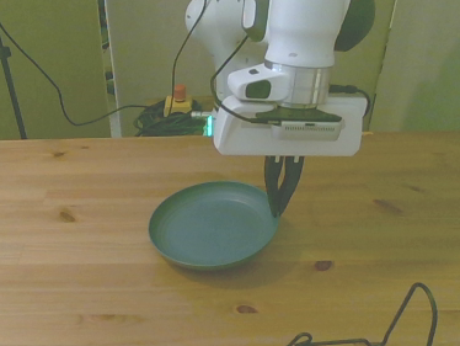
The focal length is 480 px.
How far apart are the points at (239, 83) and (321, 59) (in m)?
0.10
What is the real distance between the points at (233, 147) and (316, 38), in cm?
16.7
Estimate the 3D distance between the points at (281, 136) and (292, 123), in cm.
2.1
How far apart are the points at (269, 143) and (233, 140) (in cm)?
5.0
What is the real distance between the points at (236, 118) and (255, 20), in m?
0.13
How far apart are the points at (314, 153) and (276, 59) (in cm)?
14.3
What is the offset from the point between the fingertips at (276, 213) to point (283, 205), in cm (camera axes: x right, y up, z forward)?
0.7, 1.4, -1.7
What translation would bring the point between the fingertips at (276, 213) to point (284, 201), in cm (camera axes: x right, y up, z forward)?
0.8, 1.9, -2.0
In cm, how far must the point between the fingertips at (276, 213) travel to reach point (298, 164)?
8.5
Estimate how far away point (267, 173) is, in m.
0.67
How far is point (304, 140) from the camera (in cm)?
63.5
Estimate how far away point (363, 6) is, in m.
0.63
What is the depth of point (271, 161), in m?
0.65
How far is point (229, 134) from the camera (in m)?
0.62
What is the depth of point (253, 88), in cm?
58.4
